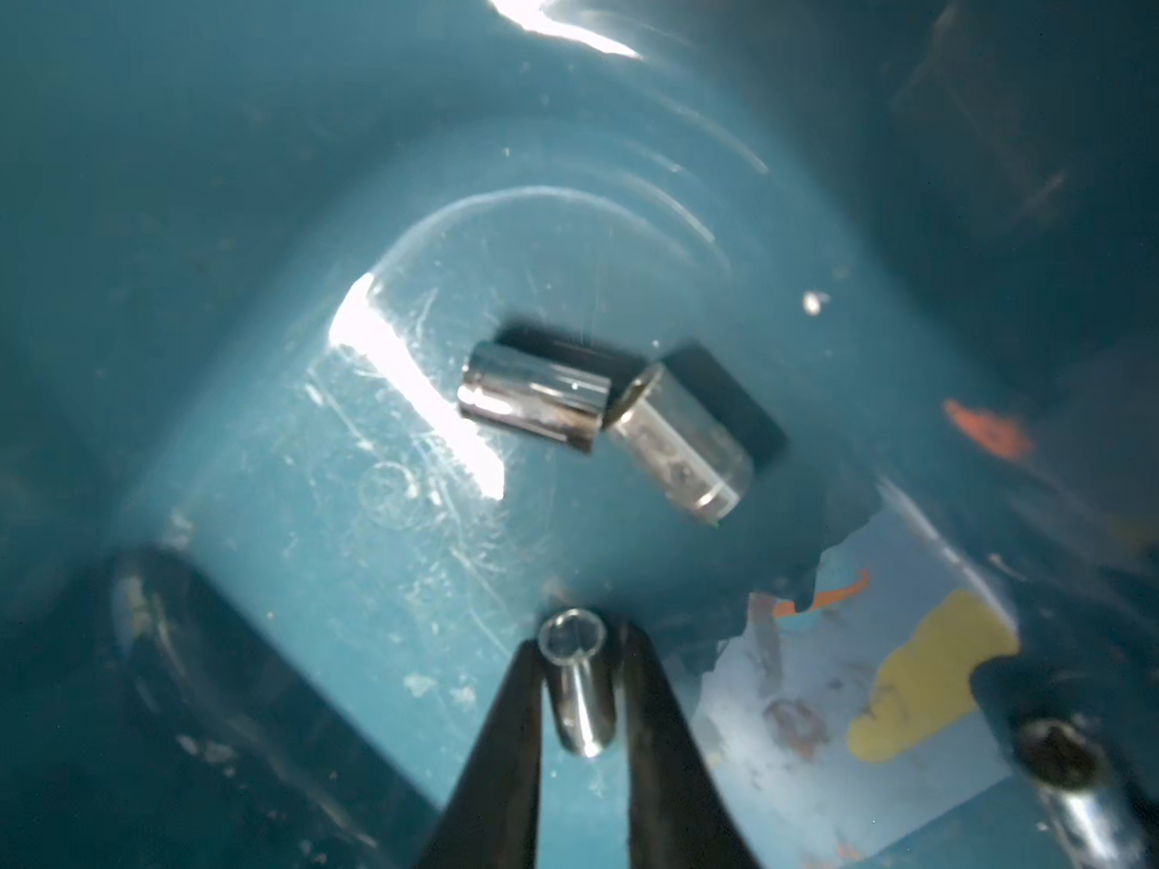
**I'd like the distance from the camera to the small chrome socket. [cm] Return JSON.**
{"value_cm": 8.8}

**open gripper how much for the small chrome socket? [cm] Return JSON.**
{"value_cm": 1.1}

